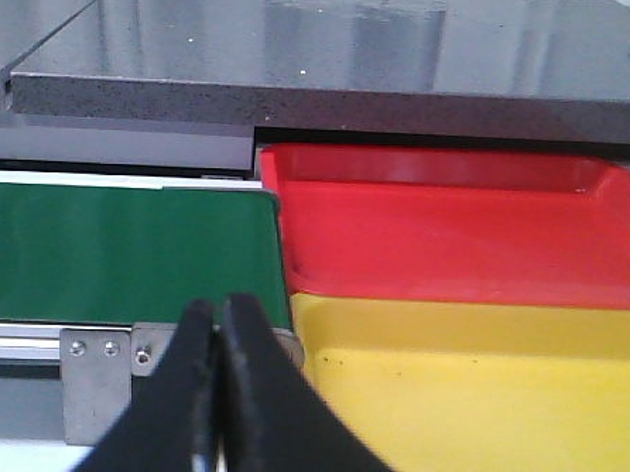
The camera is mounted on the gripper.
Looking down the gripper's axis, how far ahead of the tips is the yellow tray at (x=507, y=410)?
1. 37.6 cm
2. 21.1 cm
2

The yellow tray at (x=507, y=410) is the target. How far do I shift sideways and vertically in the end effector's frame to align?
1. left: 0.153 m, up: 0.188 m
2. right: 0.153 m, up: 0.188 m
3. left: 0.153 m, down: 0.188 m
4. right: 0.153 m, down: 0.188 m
4

